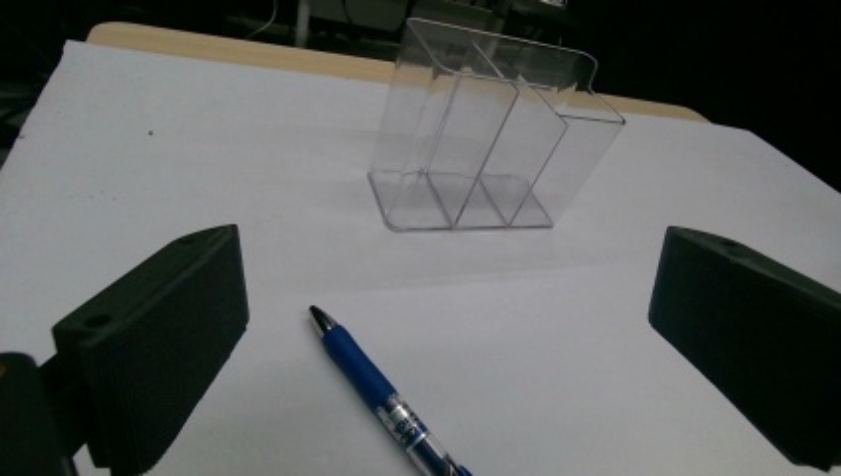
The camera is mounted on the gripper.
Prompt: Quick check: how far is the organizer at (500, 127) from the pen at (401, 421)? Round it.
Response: The real-world distance between the organizer at (500, 127) and the pen at (401, 421) is approximately 15 cm.

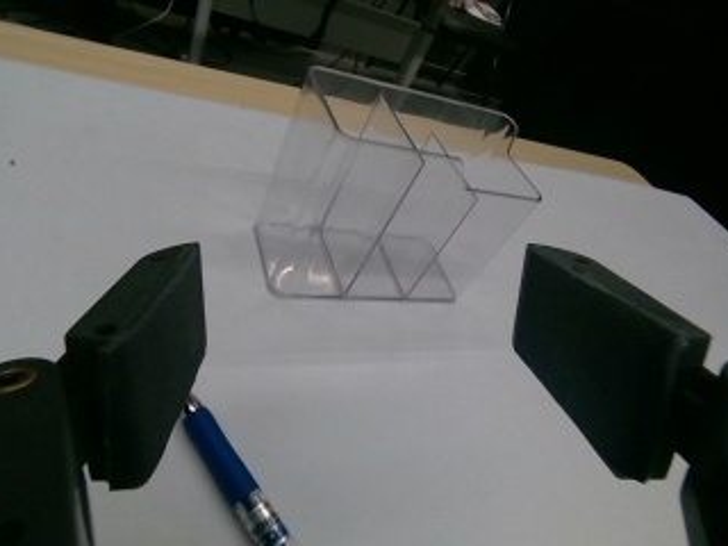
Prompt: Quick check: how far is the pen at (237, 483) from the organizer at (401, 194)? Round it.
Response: The real-world distance between the pen at (237, 483) and the organizer at (401, 194) is approximately 14 cm.

